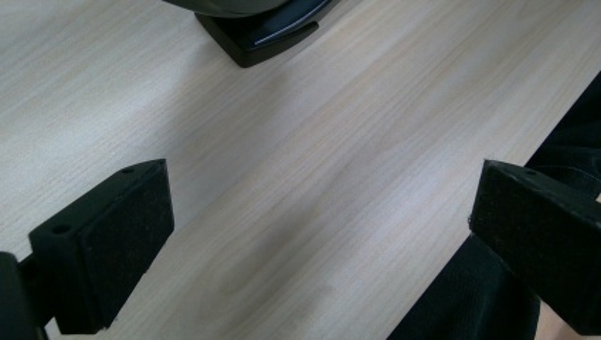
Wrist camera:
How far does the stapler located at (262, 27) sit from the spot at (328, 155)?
~2.9in
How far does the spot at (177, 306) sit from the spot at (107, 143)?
~3.2in
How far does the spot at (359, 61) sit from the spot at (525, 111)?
~4.4in
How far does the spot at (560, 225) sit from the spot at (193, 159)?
~5.5in
